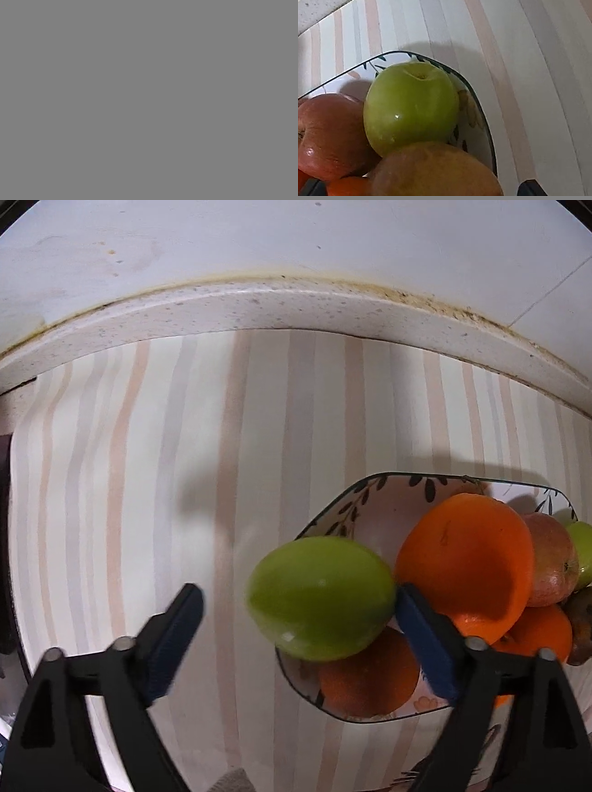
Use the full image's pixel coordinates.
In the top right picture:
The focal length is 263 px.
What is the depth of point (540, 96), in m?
0.16
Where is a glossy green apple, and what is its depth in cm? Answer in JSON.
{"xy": [410, 113], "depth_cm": 12.8}
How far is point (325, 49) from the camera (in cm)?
26.5
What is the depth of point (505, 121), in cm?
16.4
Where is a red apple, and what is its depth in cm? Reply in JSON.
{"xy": [327, 136], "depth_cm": 14.8}
